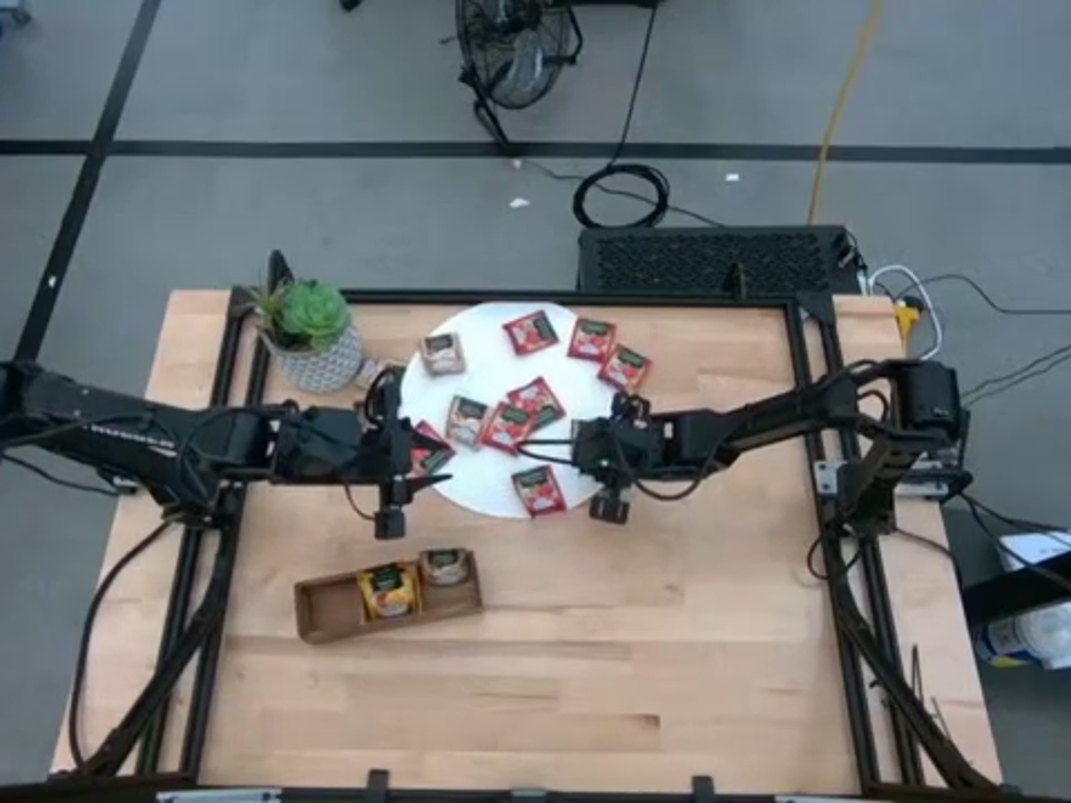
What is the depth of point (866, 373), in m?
0.706
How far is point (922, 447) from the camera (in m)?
0.690
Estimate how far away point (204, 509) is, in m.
0.911
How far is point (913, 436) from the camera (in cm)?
67.2
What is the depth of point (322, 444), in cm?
70.3
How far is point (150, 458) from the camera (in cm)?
86.4
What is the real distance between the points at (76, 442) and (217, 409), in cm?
18.3
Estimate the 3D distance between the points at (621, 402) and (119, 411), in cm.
61.2
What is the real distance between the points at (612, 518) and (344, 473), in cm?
38.1
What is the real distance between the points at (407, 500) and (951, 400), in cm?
57.1
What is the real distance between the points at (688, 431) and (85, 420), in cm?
63.8
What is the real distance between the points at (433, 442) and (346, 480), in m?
0.117
